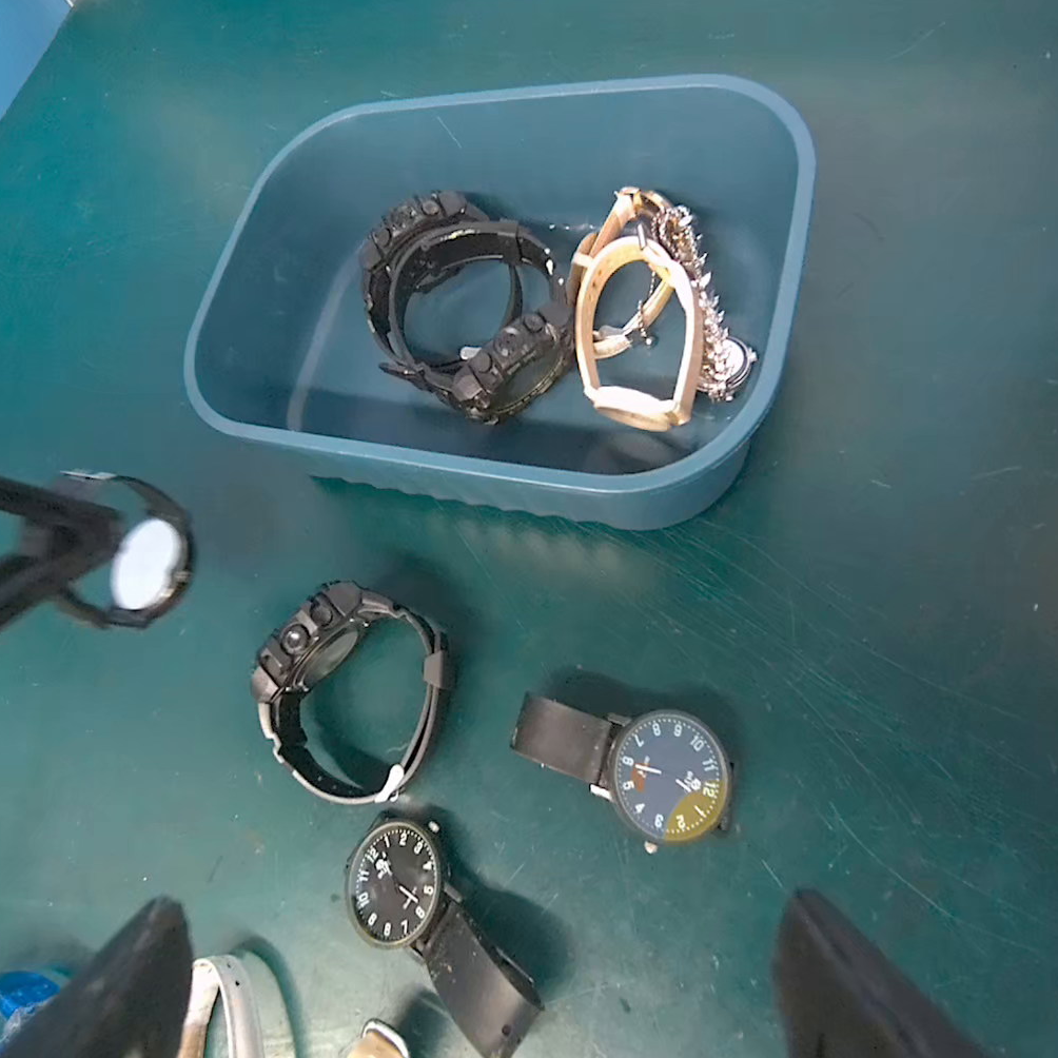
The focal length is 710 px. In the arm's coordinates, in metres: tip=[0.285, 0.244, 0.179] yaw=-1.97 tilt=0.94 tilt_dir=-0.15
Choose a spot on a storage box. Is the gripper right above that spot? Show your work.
Storage box: pixel (510, 481)
Spot straight below the gripper: (626, 929)
Gap right in the image: about -0.020 m
Gap up in the image: about 0.129 m
Image right, in the arm's axes = (cos(yaw), sin(yaw)) = (cos(-1.97), sin(-1.97)) = (-0.389, -0.921)
Image up, in the arm's axes = (-sin(yaw), cos(yaw)) = (0.921, -0.389)
Move = gap right * image right + gap up * image up = -0.020 * (-0.389, -0.921) + 0.129 * (0.921, -0.389) = (0.127, -0.032) m
Goal = tip + move = (0.285, 0.244) + (0.127, -0.032) = (0.412, 0.212) m
Distance to move = sqrt(0.127^2 + (-0.032)^2) = 0.131 m
Lined up (within 0.02 m)? 0.131 >= 0.02, so no
